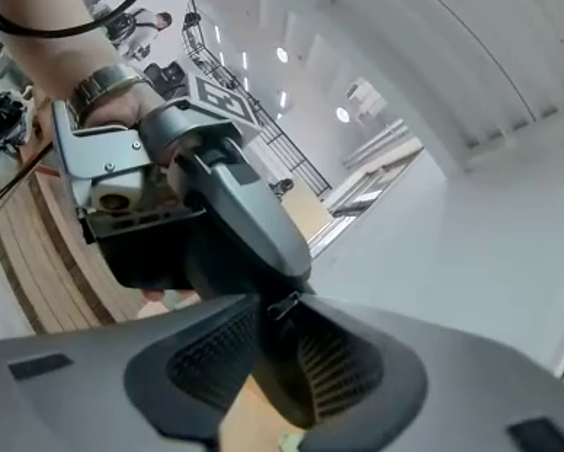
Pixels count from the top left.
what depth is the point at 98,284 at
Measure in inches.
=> The camera is 38.5 in from the point at 98,284.
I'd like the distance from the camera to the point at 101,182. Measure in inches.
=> The camera is 4.0 in from the point at 101,182.
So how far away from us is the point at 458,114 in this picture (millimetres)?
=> Estimated at 1347 mm.
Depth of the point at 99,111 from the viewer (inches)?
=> 4.3 in.
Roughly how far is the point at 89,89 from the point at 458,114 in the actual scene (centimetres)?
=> Just about 216.0 cm.
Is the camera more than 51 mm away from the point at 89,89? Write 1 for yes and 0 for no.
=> 1
